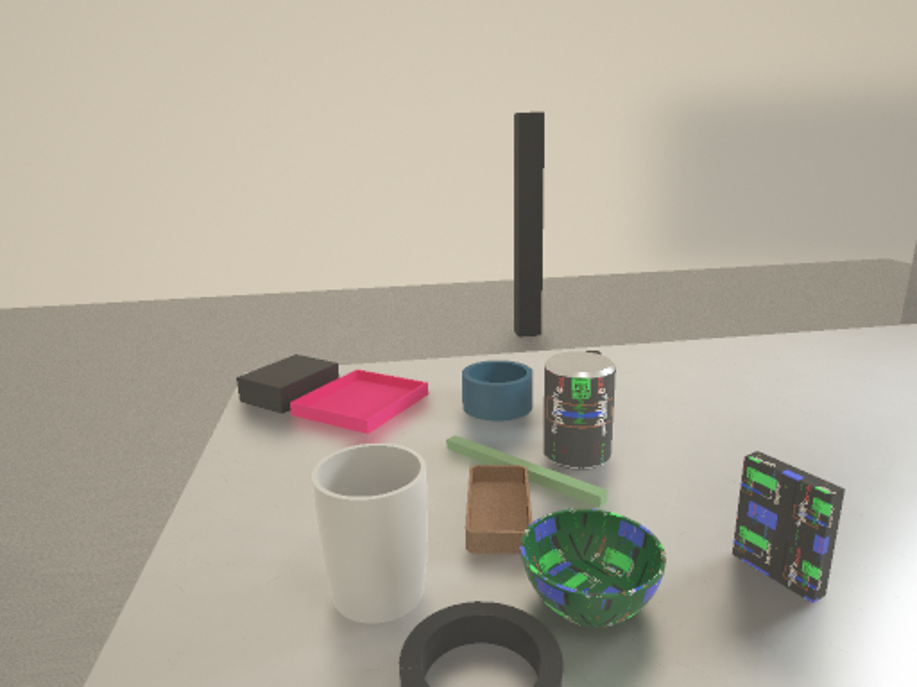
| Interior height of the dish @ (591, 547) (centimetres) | 4 |
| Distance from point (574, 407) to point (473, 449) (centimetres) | 12 |
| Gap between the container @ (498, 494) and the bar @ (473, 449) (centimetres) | 1 |
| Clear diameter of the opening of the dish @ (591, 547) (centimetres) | 10 |
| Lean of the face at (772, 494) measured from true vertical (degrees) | 0 |
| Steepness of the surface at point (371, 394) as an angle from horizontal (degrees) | 0 |
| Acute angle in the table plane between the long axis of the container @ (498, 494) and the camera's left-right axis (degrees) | 87 |
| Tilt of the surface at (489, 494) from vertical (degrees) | 90 |
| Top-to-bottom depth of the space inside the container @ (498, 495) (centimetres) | 2 |
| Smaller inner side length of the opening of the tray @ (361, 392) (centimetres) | 12 |
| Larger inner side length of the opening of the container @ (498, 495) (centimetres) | 11 |
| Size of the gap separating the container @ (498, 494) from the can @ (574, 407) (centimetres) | 5 |
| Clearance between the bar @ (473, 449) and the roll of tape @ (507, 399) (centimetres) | 7 |
